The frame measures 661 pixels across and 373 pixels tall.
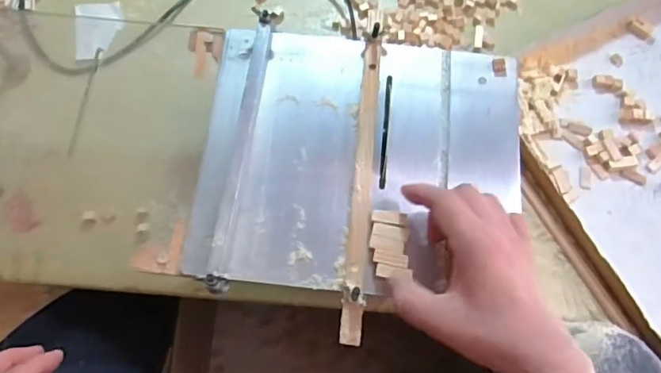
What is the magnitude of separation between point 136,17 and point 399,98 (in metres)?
0.324

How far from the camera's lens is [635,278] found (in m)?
0.482

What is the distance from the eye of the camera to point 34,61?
1.802ft

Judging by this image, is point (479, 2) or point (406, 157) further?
point (479, 2)

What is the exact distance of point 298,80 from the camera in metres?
0.448

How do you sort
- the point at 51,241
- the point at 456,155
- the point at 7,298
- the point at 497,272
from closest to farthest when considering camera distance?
the point at 497,272
the point at 456,155
the point at 51,241
the point at 7,298

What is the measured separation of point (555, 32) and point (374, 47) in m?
0.235

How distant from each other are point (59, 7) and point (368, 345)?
0.600m

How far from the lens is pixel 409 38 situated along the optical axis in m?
0.556

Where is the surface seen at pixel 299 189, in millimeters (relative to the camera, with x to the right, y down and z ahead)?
(-25, 2, 414)

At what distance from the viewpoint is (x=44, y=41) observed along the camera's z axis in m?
0.559

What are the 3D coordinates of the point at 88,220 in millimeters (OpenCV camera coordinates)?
(-233, 32, 491)

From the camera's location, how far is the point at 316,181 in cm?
41.7

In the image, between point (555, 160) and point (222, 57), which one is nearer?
point (222, 57)

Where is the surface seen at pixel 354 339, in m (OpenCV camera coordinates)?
(0.018, 0.111, 0.373)

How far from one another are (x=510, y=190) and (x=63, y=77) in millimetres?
467

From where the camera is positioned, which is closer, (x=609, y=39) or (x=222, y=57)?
(x=222, y=57)

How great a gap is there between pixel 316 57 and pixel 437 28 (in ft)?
0.589

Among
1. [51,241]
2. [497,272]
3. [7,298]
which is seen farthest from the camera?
[7,298]

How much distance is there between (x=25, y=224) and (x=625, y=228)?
57.8 centimetres

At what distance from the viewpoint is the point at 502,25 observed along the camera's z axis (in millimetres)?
576

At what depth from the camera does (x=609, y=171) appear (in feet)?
1.681

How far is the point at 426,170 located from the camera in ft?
1.393
